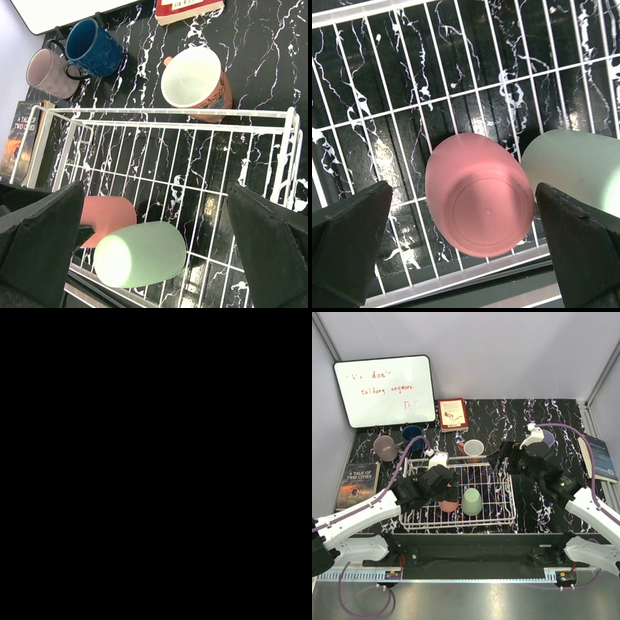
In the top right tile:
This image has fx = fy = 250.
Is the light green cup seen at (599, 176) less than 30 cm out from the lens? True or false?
True

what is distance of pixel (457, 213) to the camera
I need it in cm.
Its depth is about 12.9 cm.

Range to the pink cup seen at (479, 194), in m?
0.128 m, roughly.

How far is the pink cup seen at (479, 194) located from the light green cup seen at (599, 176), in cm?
Best guess: 7.1 cm.

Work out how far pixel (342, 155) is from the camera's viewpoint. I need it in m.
Somewhere near 0.265 m.

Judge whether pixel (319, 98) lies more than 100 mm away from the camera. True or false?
True

